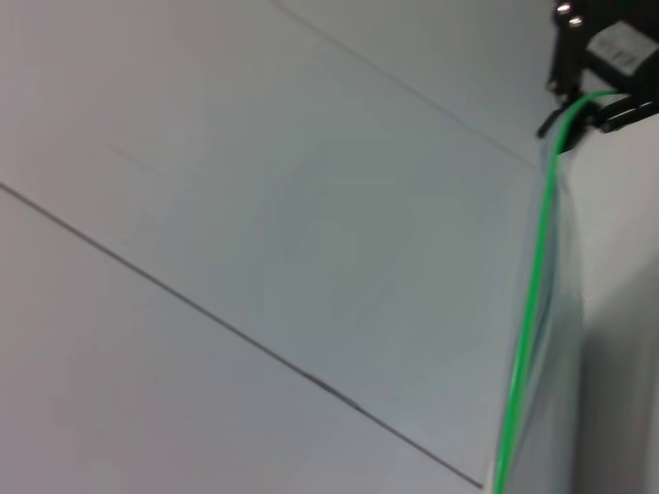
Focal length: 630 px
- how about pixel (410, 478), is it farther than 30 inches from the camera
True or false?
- false
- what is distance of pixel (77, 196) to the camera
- 43.3 centimeters
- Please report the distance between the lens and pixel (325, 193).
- 50.6 centimeters
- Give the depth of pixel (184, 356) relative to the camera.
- 41.9 centimeters
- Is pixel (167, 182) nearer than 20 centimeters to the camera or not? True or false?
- false
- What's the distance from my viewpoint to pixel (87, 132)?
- 45.3 centimeters
